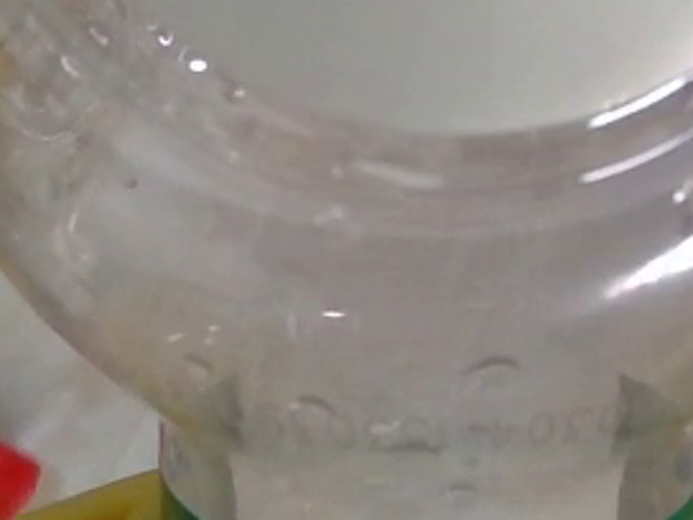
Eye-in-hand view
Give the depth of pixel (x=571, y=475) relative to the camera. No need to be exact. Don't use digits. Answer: Six centimetres
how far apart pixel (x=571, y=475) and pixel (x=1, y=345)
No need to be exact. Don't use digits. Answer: Twenty-seven centimetres
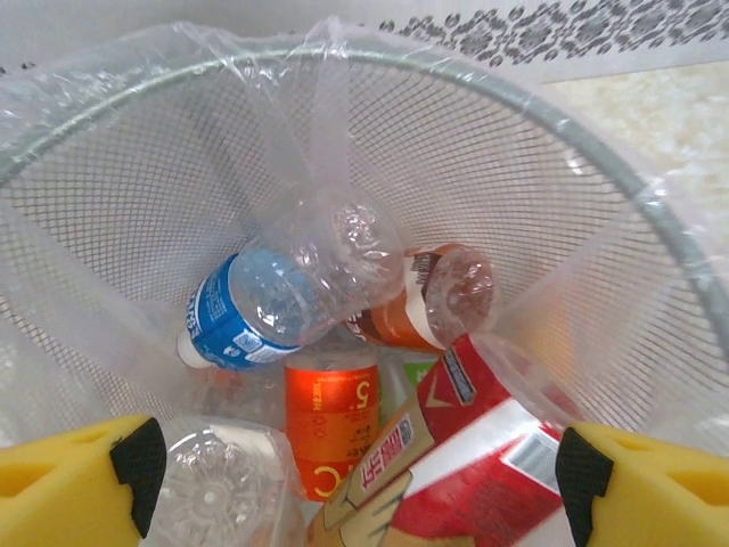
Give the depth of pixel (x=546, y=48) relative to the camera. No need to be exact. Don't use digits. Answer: Forty-five centimetres
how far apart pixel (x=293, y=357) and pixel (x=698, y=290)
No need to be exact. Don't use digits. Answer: Twenty centimetres
